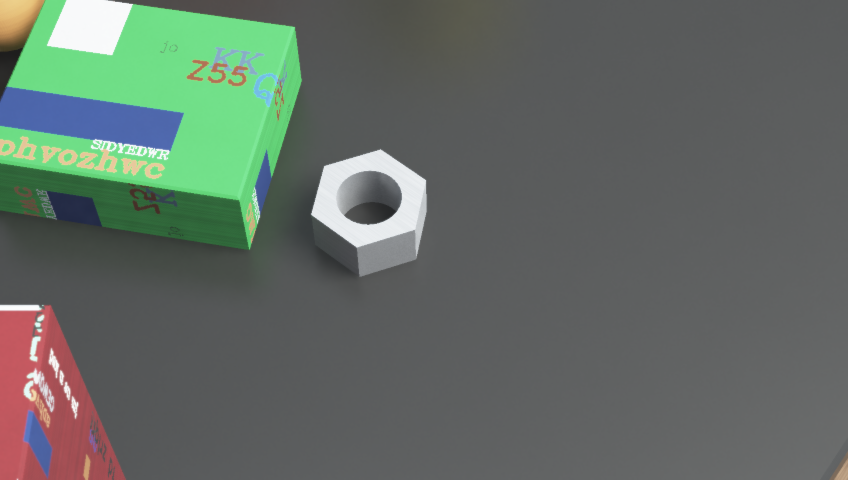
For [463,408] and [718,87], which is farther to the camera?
[718,87]

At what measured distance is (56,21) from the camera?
0.479 metres

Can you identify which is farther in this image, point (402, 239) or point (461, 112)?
point (461, 112)

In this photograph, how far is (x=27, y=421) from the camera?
28.6 centimetres

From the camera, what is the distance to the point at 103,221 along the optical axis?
46.6cm

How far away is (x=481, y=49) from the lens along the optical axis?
508mm

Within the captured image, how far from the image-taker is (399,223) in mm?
449

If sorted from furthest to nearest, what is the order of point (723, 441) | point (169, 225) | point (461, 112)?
point (461, 112)
point (169, 225)
point (723, 441)

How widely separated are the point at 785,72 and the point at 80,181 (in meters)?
0.235

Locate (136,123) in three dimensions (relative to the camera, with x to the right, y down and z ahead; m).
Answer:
(-0.088, -0.036, 0.456)

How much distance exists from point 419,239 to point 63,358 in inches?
6.73

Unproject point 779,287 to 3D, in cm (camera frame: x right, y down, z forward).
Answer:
(10.9, 1.5, 45.4)

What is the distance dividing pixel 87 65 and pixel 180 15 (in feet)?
0.113

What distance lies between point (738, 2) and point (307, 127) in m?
0.158

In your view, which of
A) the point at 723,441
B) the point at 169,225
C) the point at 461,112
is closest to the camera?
the point at 723,441

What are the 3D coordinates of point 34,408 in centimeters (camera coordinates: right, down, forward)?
(-7.6, 3.3, 28.8)

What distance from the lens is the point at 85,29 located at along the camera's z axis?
0.477 metres

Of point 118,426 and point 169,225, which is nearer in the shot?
point 118,426

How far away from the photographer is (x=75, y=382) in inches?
12.63

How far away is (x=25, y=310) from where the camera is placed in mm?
299

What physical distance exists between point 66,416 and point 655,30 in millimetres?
275

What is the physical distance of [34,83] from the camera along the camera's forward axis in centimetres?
46.5

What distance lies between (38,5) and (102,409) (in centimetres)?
14.3
